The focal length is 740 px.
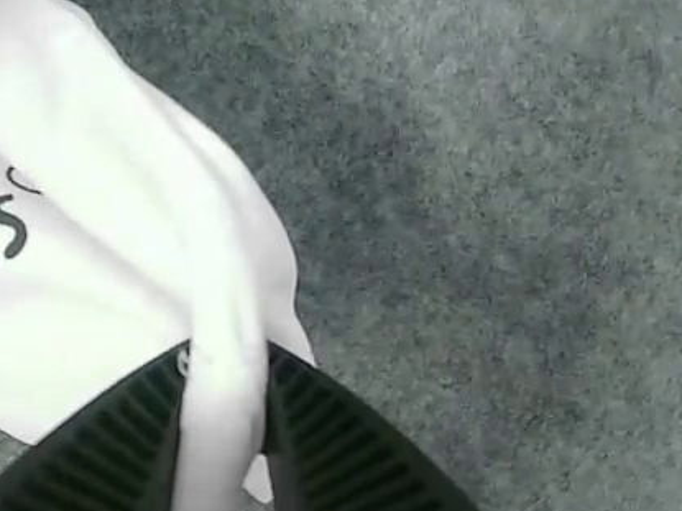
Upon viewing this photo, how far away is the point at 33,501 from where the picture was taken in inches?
3.42

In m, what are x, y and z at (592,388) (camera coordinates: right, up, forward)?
(0.091, -0.048, 0.278)

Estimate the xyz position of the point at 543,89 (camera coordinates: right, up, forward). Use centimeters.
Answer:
(6.8, 5.6, 25.4)

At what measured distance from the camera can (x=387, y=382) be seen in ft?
0.838

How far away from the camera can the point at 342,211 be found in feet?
0.790

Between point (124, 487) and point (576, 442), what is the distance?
22.2 centimetres

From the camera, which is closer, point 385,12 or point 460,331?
point 385,12

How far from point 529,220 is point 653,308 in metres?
0.060

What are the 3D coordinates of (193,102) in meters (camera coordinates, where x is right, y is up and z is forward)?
(-0.045, 0.046, 0.221)

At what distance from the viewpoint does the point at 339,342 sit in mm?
248

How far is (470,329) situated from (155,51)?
0.457ft

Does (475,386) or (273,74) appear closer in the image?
(273,74)

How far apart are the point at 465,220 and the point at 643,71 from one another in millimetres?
82

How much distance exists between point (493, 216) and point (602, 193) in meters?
0.041

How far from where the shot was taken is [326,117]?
0.234m

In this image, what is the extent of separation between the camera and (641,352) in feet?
0.922

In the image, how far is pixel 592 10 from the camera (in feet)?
0.835

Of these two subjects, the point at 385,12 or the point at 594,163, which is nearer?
the point at 385,12

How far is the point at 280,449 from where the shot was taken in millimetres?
105

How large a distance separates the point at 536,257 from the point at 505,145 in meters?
0.041

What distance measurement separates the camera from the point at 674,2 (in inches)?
10.35
